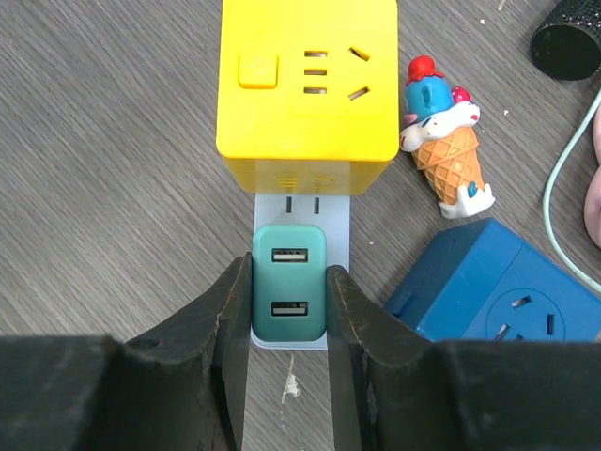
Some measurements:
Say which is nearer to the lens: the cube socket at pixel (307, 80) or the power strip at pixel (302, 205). cube socket
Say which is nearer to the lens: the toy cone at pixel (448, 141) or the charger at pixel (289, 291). charger
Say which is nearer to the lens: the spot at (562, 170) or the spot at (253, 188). spot at (253, 188)
